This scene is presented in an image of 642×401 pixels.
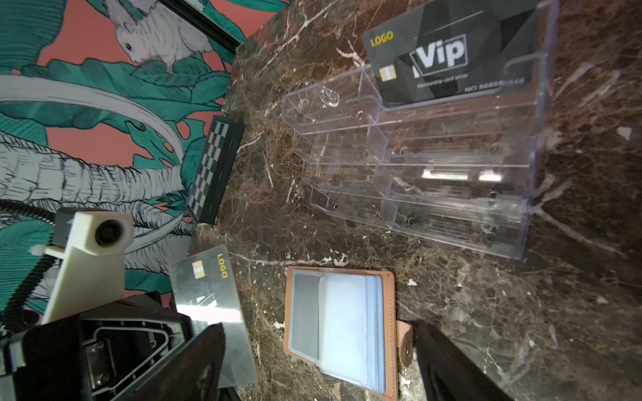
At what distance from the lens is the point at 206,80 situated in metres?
0.68

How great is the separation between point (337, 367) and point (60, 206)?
0.68 m

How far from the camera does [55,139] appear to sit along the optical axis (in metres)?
0.49

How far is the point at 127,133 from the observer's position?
56.8 cm

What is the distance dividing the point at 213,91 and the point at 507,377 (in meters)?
0.83

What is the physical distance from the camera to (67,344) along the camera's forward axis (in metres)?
0.15

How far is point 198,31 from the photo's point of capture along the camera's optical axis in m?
0.65

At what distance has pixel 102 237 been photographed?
0.18 m

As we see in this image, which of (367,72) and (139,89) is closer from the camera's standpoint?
(367,72)

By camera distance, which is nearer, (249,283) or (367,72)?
(367,72)

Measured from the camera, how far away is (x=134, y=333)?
0.572 feet

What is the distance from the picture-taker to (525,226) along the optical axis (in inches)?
6.34

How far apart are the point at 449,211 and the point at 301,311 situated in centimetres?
20.3

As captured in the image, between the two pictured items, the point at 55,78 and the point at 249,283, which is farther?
the point at 55,78

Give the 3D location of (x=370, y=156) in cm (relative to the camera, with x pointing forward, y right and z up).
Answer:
(26.6, 6.2, 5.5)

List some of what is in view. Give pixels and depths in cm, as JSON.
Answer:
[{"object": "sleeves", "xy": [343, 313], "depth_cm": 24.2}]

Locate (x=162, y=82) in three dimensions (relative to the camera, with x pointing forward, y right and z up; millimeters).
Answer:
(604, -420, 311)

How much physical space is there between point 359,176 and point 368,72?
0.403ft
